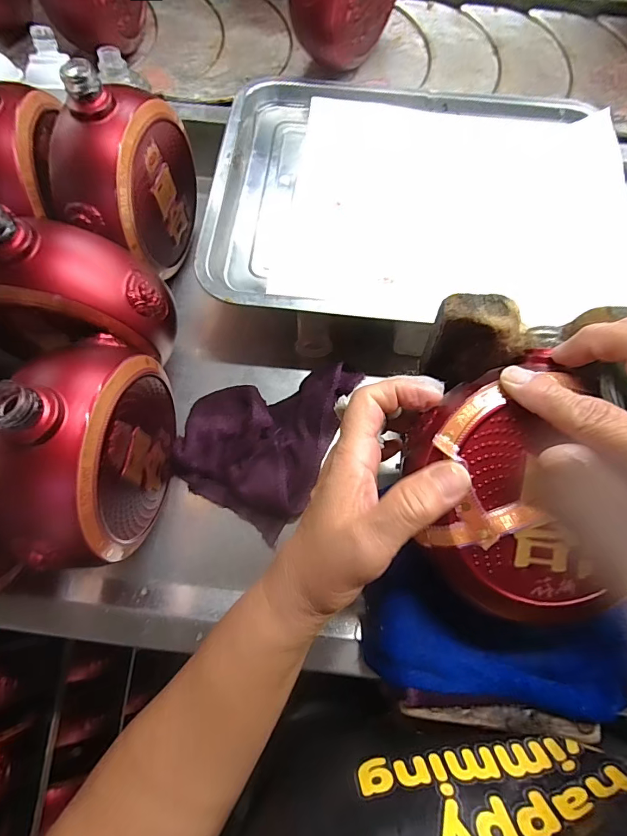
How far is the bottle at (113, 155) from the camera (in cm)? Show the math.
Endpoints: (71, 59), (169, 279)
Real span ≈ 19.2 cm
Apparent span = sqrt((169 - 71)^2 + (279 - 59)^2) = 241 px
Focal length ≈ 420 px
Distance = focal length * real span / apparent span = 420 * 19.2 / 241 = 33.5 cm
